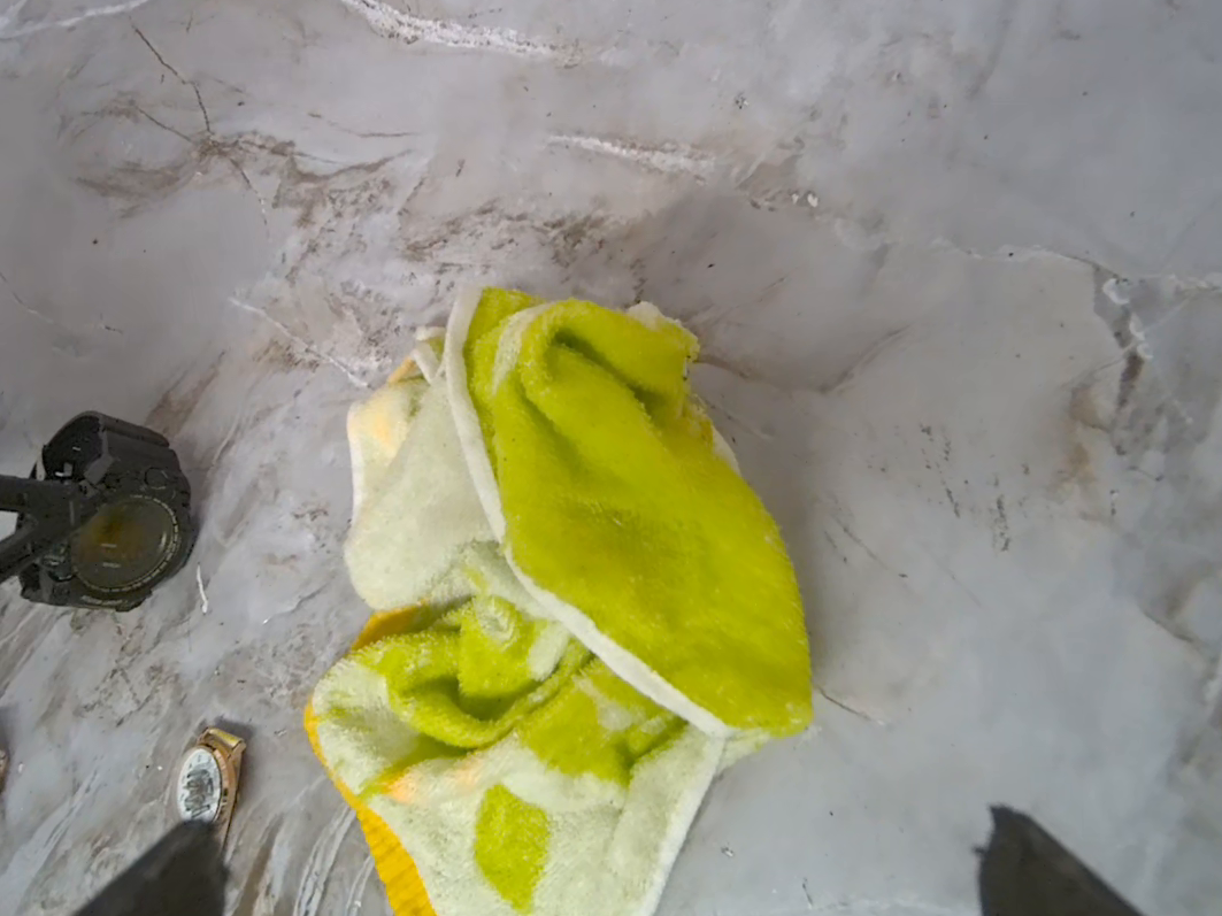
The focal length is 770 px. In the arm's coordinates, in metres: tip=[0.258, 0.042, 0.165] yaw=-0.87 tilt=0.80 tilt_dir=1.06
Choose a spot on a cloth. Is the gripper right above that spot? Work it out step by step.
Cloth: at (596, 547)
Spot straight below the gripper: (771, 745)
Offset right in the picture ~ -0.039 m
Offset up in the picture ~ 0.049 m
Picture right, in the arm's axes = (cos(yaw), sin(yaw)) = (cos(-0.87), sin(-0.87)) = (0.645, -0.764)
Picture up, in the arm's axes = (-sin(yaw), cos(yaw)) = (0.764, 0.645)
Move = offset right * picture right + offset up * picture up = -0.039 * (0.645, -0.764) + 0.049 * (0.764, 0.645) = (0.012, 0.061) m
Goal = tip + move = (0.258, 0.042) + (0.012, 0.061) = (0.270, 0.103) m
Distance to move = sqrt(0.012**2 + 0.061**2) = 0.062 m
Lined up (within 0.02 m)? 0.062 >= 0.02, so no
